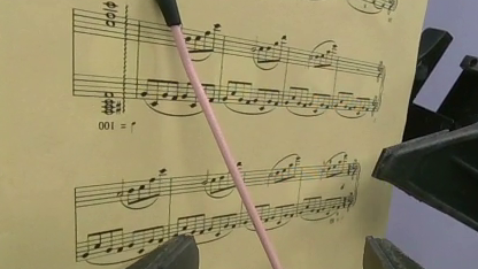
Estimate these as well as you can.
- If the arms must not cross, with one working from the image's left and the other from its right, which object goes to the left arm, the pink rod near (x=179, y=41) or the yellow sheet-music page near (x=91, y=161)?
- the yellow sheet-music page
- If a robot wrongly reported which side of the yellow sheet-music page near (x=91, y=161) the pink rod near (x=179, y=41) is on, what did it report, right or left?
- left
